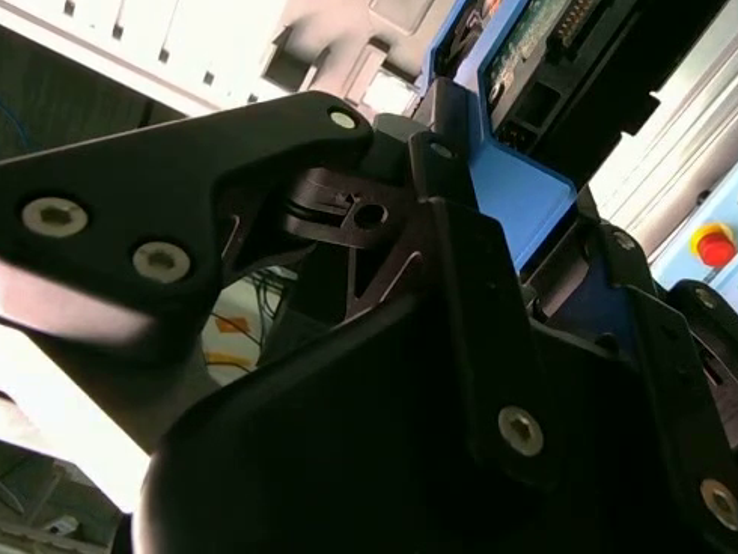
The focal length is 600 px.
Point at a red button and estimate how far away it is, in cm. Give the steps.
Position in the image: (716, 249)
Opposite edges: (703, 261), (728, 236)
Span in pixels = sqrt((728 - 703)**2 + (261 - 236)**2) = 35 px
True span ~ 3.0 cm
Depth = focal length * true span / span in pixels = 600 * 3.0 / 35 = 51.4 cm
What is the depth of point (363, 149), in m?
0.109
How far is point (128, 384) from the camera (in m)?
0.066
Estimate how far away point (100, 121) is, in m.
1.446
